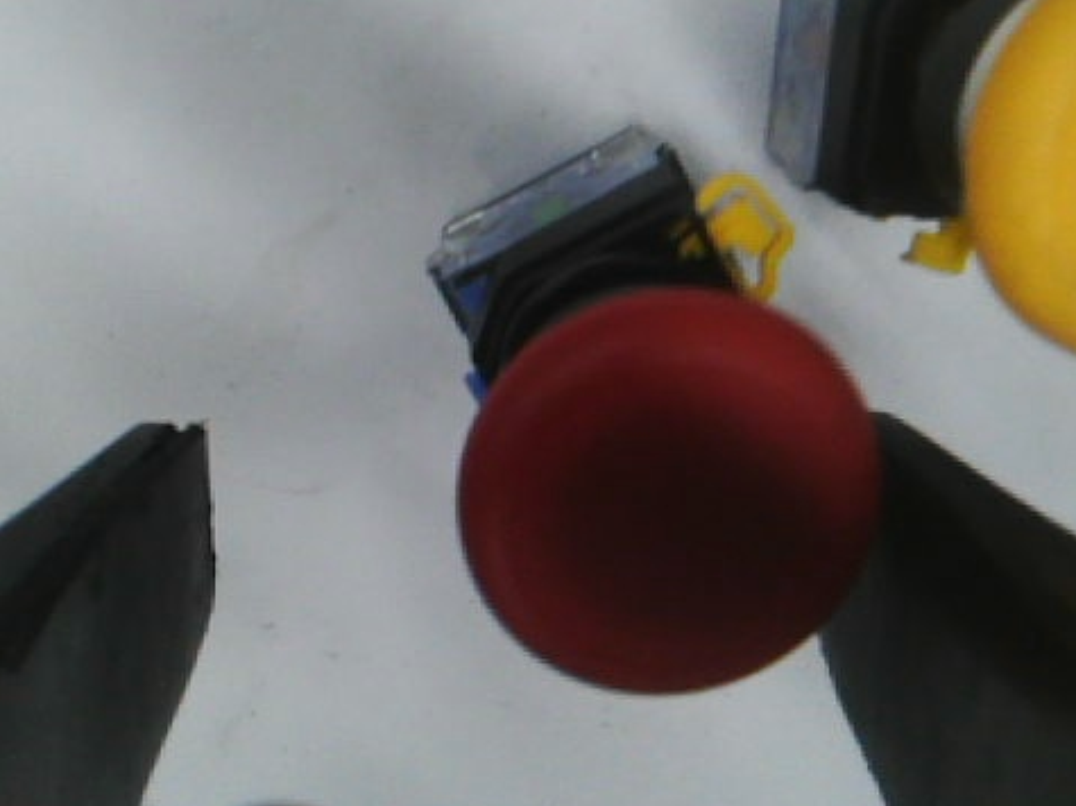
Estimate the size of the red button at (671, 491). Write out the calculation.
Real size ≈ 3.8 cm
Endpoints: (460, 491), (877, 491)
Size in pixels = 877 - 460 = 417 px
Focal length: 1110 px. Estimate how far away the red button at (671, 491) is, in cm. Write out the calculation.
Distance = focal length · real size / size in pixels = 1110 · 3.8 / 417 = 10.1 cm
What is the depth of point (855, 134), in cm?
13.5
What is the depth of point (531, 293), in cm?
14.3
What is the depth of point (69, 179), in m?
0.161
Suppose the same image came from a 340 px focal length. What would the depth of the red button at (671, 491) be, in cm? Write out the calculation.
Distance = focal length · real size / size in pixels = 340 · 3.8 / 417 = 3.1 cm
